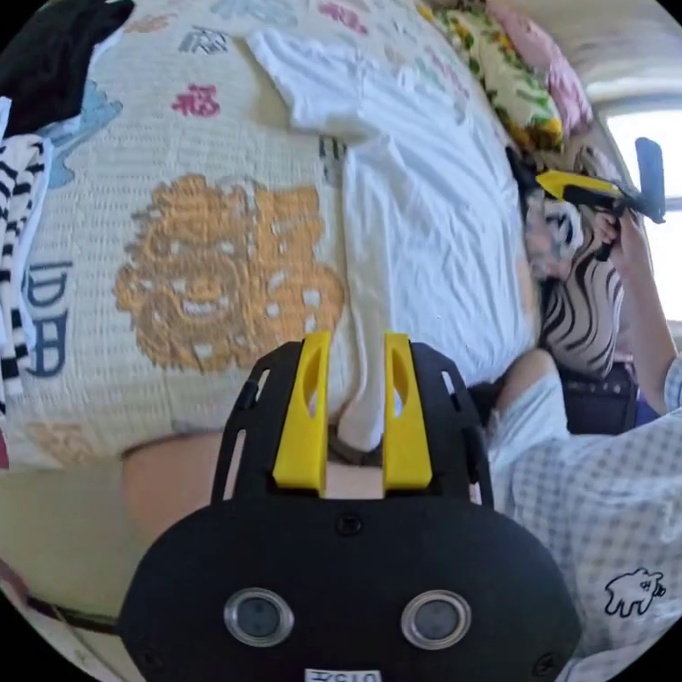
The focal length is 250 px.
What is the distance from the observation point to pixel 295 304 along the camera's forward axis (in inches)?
8.42

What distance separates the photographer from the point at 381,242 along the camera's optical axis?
10.40 inches

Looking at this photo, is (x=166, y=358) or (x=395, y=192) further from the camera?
(x=395, y=192)

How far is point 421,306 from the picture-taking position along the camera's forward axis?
0.303 m

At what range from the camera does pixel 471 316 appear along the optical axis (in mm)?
381

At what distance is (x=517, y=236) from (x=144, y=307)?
80.7 centimetres

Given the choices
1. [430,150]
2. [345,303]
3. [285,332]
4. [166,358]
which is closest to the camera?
[166,358]

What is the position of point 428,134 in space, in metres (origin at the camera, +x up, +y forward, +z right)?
(0.356, 0.324, 0.146)

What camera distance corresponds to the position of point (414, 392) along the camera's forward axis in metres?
0.086

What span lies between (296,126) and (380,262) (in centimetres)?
18.0

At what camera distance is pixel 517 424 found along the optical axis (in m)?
0.447

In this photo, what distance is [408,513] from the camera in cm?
4.8

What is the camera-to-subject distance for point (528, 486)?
1.093 feet

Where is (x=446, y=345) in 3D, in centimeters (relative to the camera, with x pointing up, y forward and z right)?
(-0.7, 34.5, 15.4)

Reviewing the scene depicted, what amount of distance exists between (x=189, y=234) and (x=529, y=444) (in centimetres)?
63.7

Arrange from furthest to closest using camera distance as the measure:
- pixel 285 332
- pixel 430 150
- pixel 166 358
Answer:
pixel 430 150 > pixel 285 332 > pixel 166 358

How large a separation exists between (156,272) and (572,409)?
0.985 m

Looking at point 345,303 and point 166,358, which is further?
point 345,303

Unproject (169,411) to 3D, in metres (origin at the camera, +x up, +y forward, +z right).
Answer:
(-0.050, 0.150, -0.121)

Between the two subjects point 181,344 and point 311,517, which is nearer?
point 311,517

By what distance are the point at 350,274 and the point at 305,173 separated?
0.373ft

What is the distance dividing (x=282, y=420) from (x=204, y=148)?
0.235m

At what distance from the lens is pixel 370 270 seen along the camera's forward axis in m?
0.258
